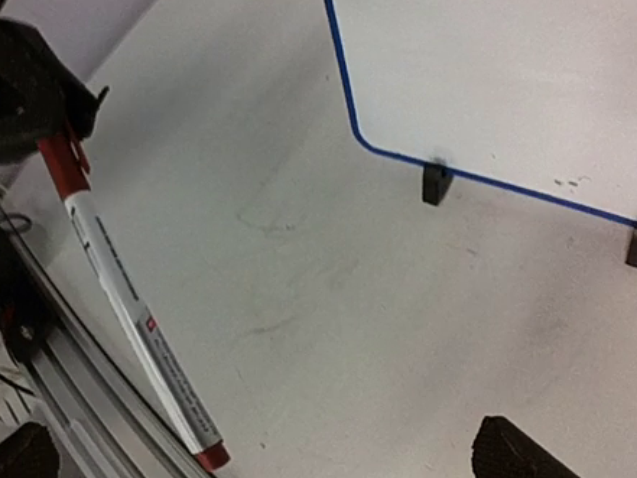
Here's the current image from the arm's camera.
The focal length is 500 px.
**Question:** How much farther off is the tabletop at 291,316 than the marker at 130,314 in cm?
**Answer:** Around 22.9 cm

**Question:** What's the distance to the spot at 283,19 from the camera position in cm?
**Answer:** Around 50.5 cm

**Question:** Measure how far the tabletop at 291,316 and the marker at 130,314 are from each other. Measure in cm.
**Answer:** Around 23.5 cm

**Question:** From the spot at 361,111, how far is the spot at 161,259 in cm?
**Answer:** Around 22.8 cm

**Question:** Does the gap between the lens and the spot at 247,240 exceed 50 cm?
**Answer:** No

**Question:** How far from the spot at 480,113 is the spot at 304,146 in cm?
**Answer:** Around 17.6 cm

**Question:** Of the spot at 480,113 and the spot at 161,192, is the latter farther from the camera?
**Answer:** Yes

